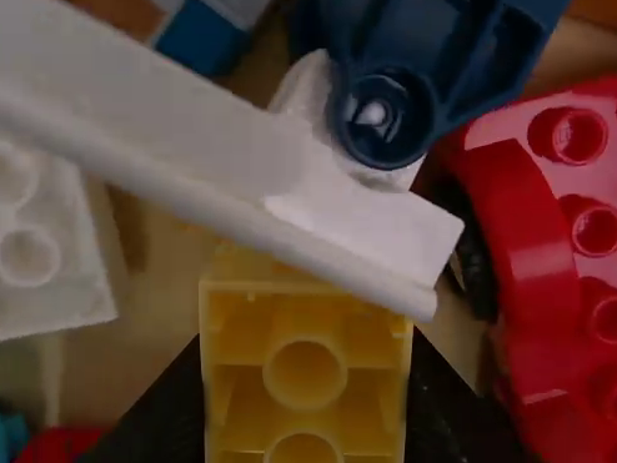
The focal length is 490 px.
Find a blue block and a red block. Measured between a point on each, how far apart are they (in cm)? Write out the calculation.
Blue block: at (199, 39), depth ≈ 8.8 cm
Red block: at (576, 176), depth ≈ 8.4 cm
Difference in the image plane ≈ 7.1 cm
Depth difference = 8.8 - 8.4 = 0.4 cm
Total distance = sqrt(difference in the image plane^2 + depth difference^2) = sqrt(7.1^2 + 0.4^2) = 7.1 cm
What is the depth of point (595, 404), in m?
0.09
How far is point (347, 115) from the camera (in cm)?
7.0
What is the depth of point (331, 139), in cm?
7.1
